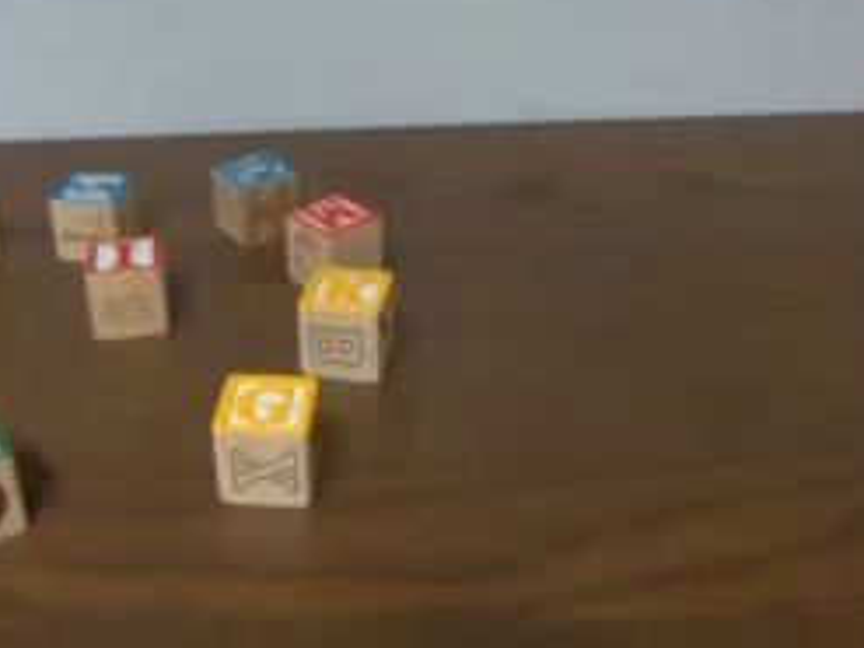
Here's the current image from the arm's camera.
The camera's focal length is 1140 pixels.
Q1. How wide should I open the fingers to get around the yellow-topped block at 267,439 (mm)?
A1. 33

